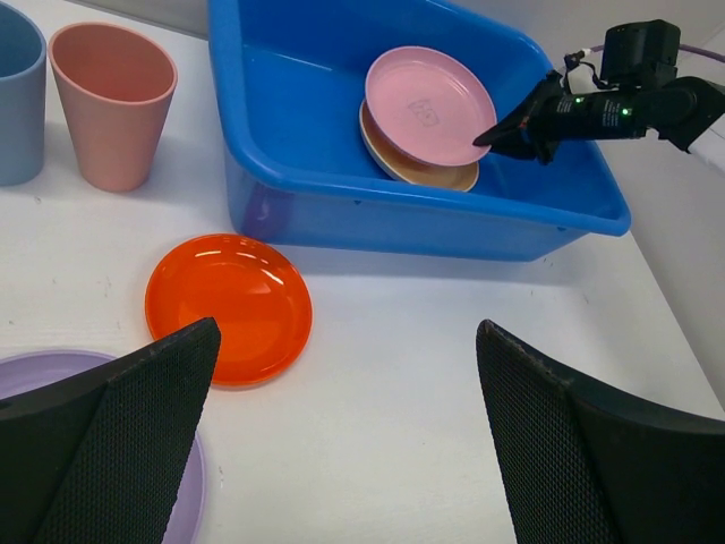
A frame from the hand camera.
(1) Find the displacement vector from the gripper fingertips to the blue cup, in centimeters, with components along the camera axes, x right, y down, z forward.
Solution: (-25.0, -19.4, 18.1)
